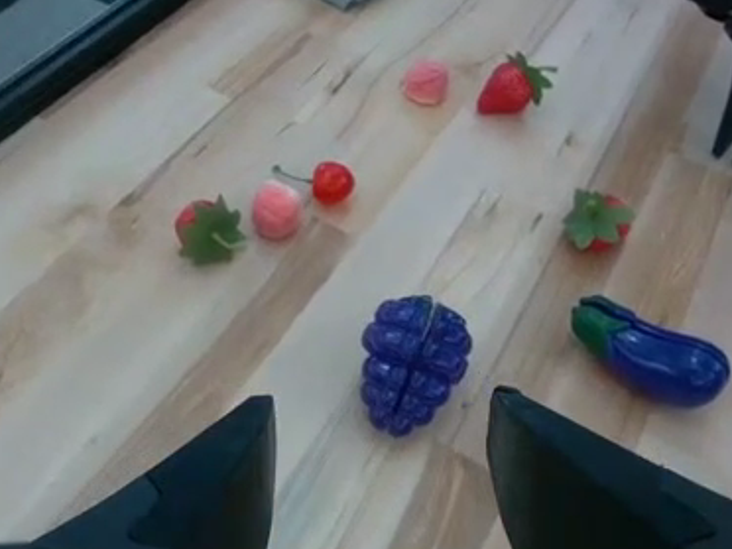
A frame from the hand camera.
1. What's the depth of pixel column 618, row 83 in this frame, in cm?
47.3
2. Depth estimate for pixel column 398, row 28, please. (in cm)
49.1
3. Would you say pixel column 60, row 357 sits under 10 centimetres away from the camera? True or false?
False
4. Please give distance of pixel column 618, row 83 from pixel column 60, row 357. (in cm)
41.1
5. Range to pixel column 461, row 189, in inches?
15.7
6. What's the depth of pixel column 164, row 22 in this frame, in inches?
18.6
